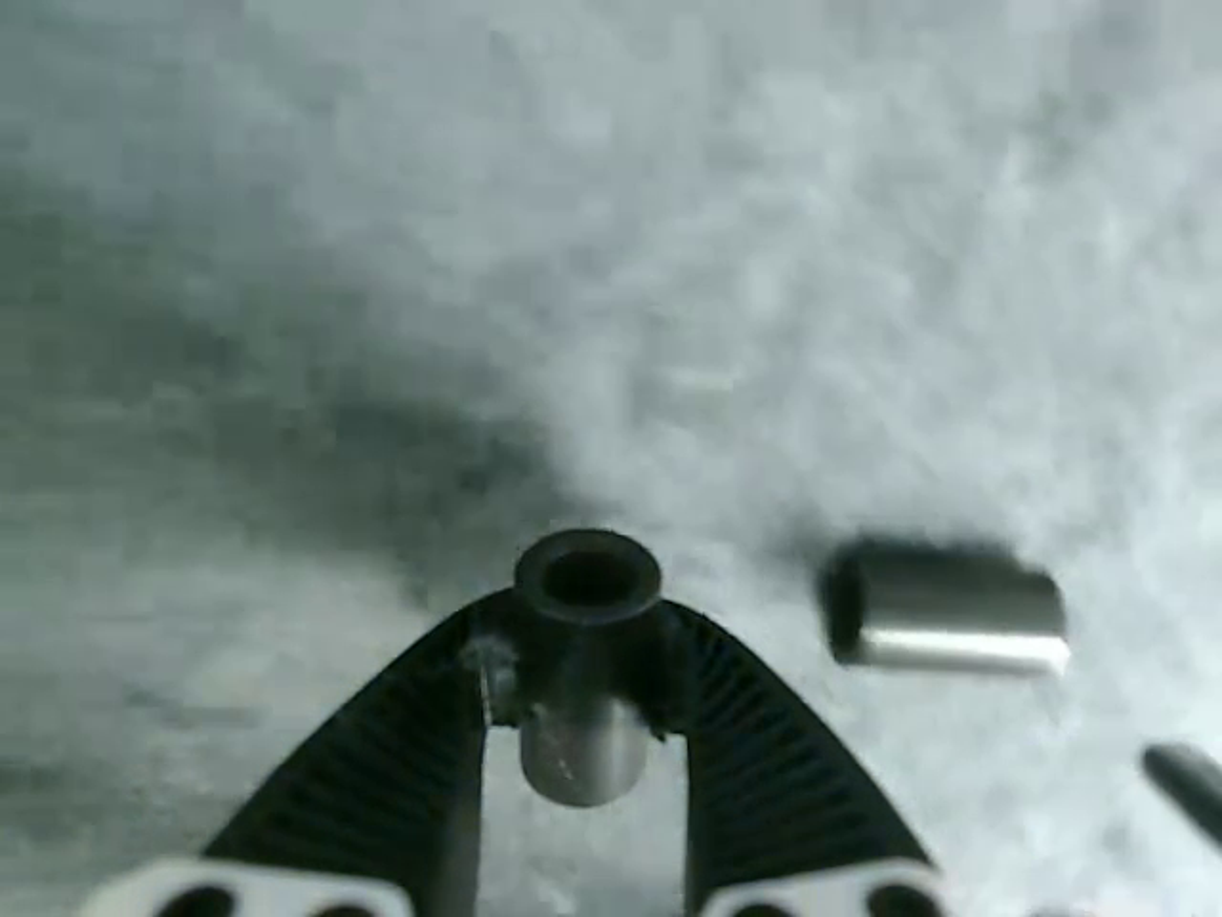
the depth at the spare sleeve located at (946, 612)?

approximately 128 millimetres

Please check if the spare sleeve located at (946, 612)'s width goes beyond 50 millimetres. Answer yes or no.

no

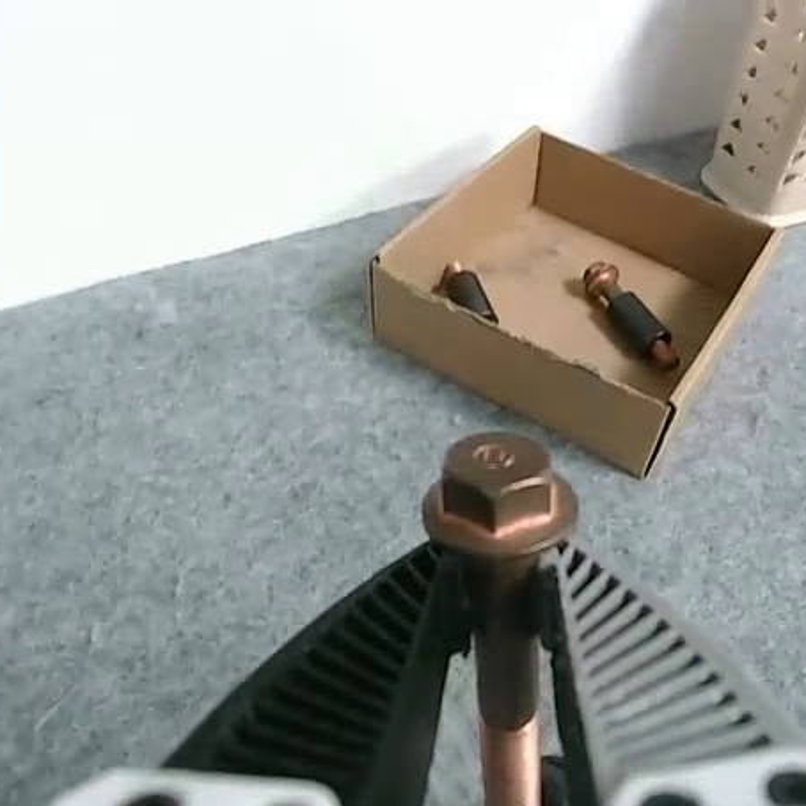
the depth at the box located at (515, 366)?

approximately 353 millimetres

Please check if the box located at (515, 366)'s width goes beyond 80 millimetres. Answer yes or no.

yes

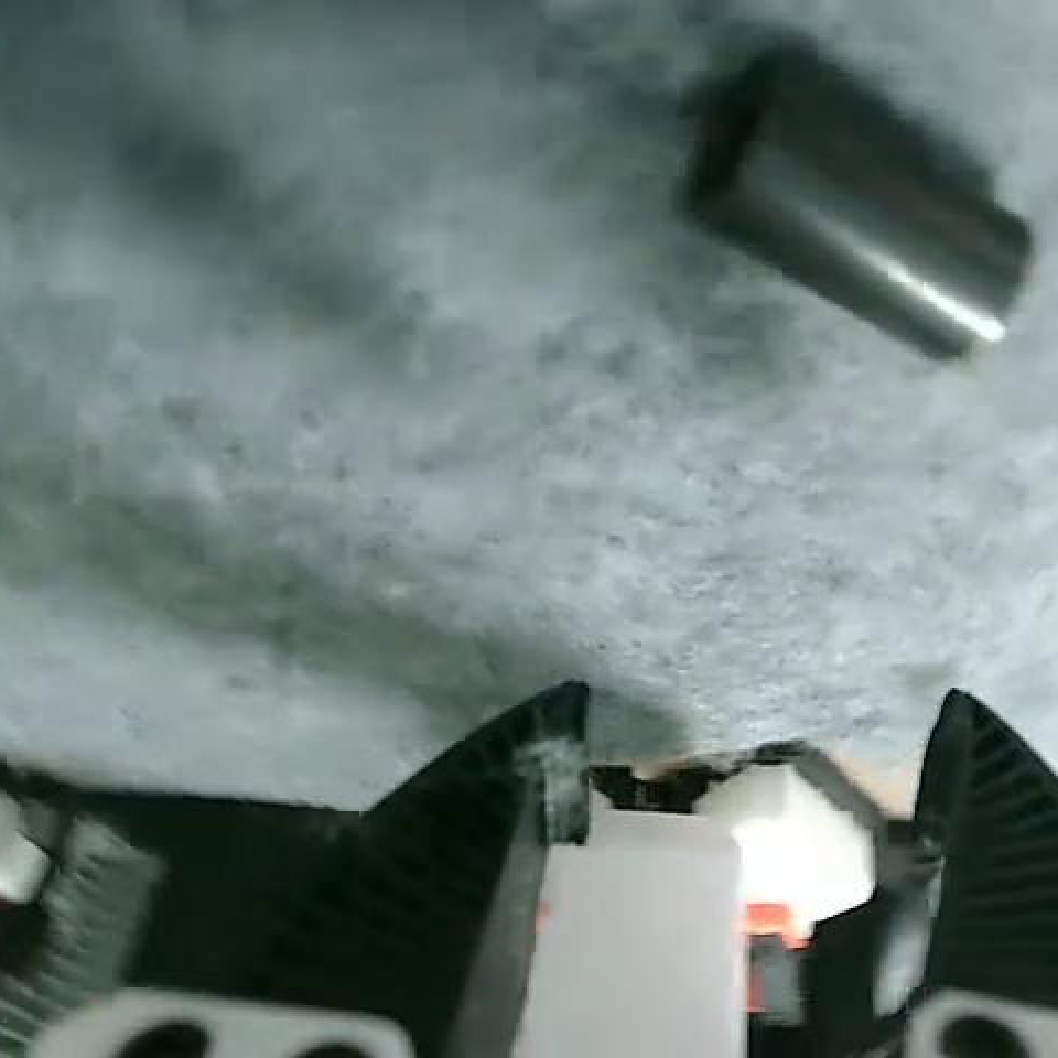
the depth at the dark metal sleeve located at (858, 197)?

approximately 97 millimetres

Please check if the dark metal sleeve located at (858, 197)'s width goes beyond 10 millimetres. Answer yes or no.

yes

